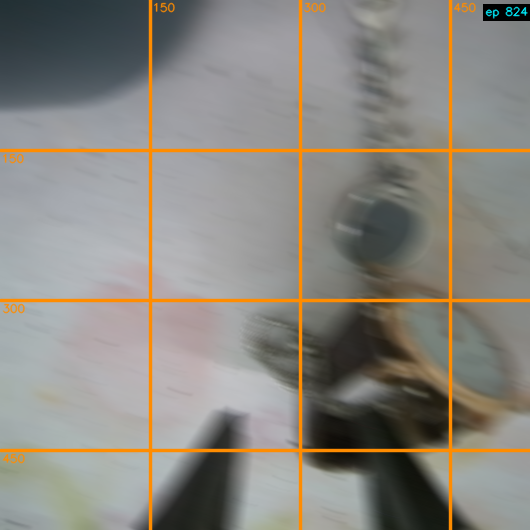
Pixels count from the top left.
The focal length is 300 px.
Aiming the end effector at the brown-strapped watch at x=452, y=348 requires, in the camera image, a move up.
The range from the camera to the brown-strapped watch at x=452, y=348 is 81 millimeters.
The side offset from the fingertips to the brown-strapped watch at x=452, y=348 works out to 41 millimeters to the right.
